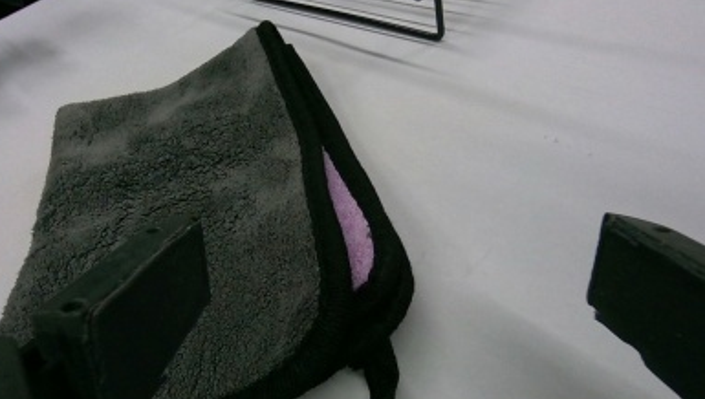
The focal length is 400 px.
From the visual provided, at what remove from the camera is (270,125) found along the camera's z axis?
0.190m

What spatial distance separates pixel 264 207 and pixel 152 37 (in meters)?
0.277

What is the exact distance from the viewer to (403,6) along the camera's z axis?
0.911ft

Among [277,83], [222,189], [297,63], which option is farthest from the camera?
[297,63]

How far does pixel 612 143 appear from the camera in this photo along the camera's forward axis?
16.6 centimetres

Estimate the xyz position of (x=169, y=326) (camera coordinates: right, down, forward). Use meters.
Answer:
(-0.034, 0.023, 0.073)

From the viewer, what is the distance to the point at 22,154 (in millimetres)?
277

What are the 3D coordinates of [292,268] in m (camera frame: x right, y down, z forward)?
(-0.020, 0.023, 0.134)

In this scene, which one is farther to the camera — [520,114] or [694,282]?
[520,114]

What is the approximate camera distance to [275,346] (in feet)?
0.390

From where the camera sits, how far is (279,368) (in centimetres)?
11.4

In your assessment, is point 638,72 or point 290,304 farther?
point 638,72

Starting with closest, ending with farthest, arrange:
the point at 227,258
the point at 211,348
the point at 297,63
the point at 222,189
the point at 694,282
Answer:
the point at 694,282
the point at 211,348
the point at 227,258
the point at 222,189
the point at 297,63

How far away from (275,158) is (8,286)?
151mm

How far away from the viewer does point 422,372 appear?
5.05 inches

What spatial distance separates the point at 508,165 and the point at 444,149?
3.0 cm

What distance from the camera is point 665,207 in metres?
0.143

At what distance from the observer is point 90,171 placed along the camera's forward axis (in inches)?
7.99

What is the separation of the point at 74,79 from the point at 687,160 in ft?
1.368

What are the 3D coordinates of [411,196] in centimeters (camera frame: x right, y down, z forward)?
(2.6, -0.1, 17.4)

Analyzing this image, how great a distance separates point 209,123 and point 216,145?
1.9 centimetres

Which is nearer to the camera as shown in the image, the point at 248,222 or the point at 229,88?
the point at 248,222

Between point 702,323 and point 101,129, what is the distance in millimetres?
268
